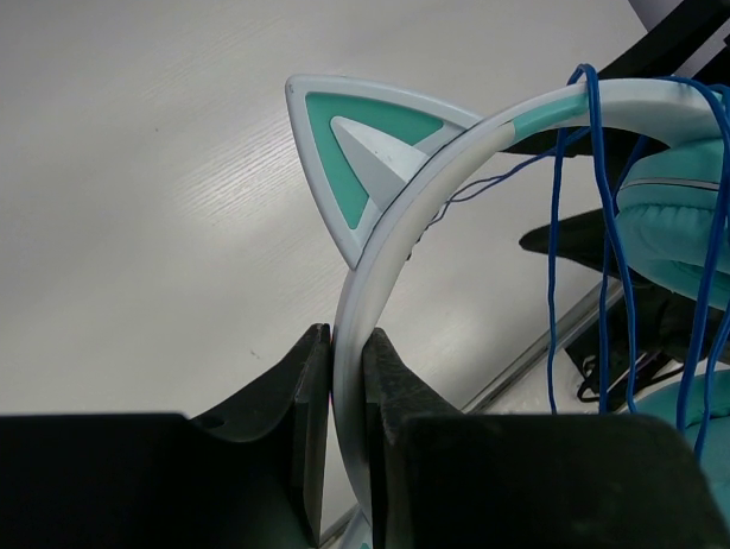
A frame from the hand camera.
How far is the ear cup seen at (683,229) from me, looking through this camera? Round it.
14 centimeters
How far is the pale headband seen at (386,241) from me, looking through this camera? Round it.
13 centimeters
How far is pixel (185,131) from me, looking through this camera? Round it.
47 centimeters
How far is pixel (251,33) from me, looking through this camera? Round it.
50 centimeters
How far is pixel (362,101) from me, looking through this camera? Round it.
13 centimeters
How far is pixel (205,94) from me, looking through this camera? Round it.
48 centimeters
